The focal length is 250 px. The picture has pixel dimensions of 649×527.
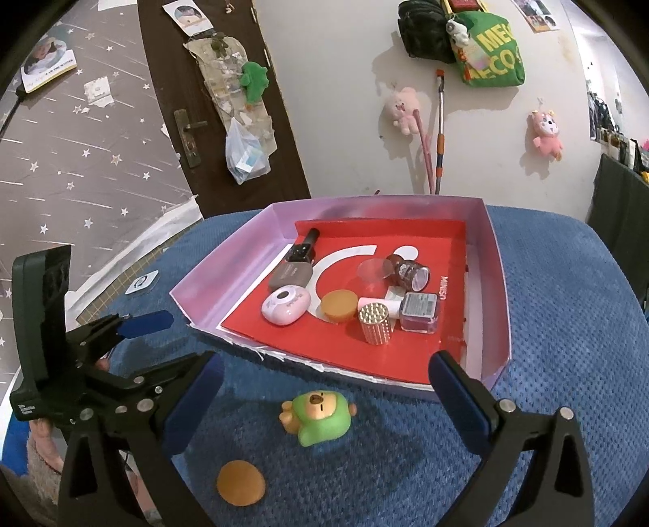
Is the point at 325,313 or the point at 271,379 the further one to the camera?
the point at 325,313

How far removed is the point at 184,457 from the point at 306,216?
35.4 cm

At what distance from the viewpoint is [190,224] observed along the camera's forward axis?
786mm

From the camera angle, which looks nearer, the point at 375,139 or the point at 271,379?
the point at 271,379

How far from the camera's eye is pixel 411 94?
2.901 ft

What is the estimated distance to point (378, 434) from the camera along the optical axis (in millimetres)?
153

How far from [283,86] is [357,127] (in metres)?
0.52

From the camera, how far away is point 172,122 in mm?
663

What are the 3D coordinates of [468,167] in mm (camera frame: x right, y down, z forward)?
(737, -590, 1035)

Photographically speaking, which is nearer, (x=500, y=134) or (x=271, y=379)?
(x=271, y=379)

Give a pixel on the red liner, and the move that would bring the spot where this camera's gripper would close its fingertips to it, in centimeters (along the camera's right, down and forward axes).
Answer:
(454, 270), offset (14.5, -4.9, 12.7)

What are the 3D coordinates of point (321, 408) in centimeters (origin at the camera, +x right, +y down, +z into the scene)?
(-0.2, 8.4, 15.0)

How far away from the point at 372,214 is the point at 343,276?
97 millimetres

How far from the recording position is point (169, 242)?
72.6 cm

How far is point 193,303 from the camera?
274 mm

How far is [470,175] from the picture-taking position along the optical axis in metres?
1.06

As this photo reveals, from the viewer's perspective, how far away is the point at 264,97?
3.423 feet

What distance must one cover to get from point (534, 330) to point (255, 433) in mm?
266
